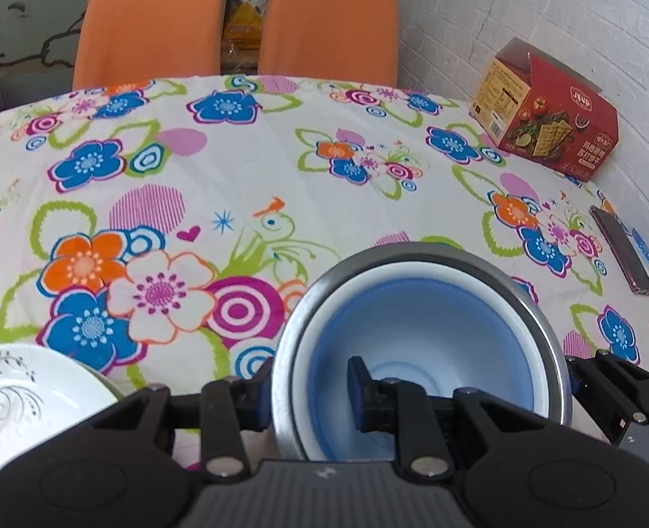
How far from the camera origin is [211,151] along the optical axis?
0.30 meters

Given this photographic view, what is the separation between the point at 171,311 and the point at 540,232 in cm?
37.9

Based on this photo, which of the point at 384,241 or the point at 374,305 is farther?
the point at 384,241

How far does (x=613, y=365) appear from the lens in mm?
136

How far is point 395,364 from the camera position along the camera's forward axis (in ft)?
0.53

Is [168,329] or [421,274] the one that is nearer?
[421,274]

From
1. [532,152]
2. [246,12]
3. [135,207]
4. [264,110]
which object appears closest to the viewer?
[135,207]

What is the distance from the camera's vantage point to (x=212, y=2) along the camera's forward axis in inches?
23.51

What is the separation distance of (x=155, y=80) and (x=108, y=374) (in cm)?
37.8

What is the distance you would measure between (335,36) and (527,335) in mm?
873

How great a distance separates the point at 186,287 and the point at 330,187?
0.15 meters

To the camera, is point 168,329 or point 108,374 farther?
point 168,329

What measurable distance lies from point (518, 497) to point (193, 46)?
0.88 m

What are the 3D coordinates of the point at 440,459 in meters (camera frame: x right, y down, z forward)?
(0.023, 0.039, 0.060)

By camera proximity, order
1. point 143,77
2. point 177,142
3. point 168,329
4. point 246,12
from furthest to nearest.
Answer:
point 246,12 → point 143,77 → point 177,142 → point 168,329

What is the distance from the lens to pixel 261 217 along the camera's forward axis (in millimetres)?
263

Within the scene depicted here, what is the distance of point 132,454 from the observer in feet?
0.18

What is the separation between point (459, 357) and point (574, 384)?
6.7 cm

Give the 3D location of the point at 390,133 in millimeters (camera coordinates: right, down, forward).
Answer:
(77, -155, 389)

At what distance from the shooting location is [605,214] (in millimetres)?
416

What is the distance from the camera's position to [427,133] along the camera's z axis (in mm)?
415

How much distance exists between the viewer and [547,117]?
0.40 metres

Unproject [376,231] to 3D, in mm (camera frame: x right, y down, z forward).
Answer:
(42, -26, 279)
